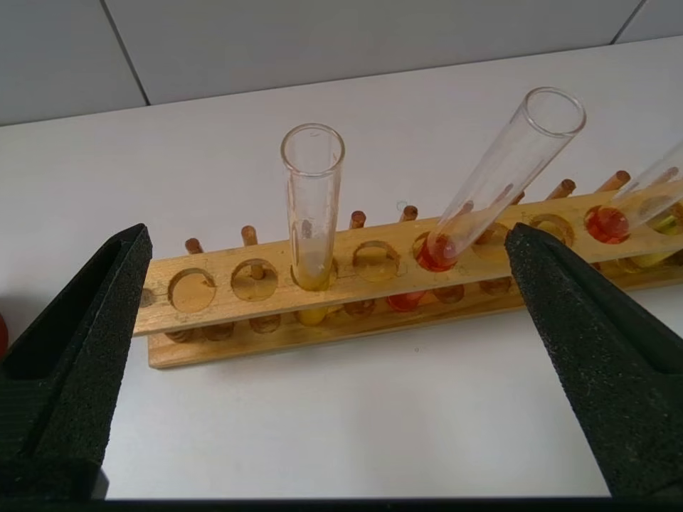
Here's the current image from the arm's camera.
Prompt: Check whether the camera can see a yellow test tube.
Response: Yes

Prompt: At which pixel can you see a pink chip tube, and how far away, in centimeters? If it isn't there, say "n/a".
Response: n/a

Prompt: Does the spot at pixel (x=580, y=57) lie farther from the camera than the spot at pixel (x=151, y=36)?
Response: Yes

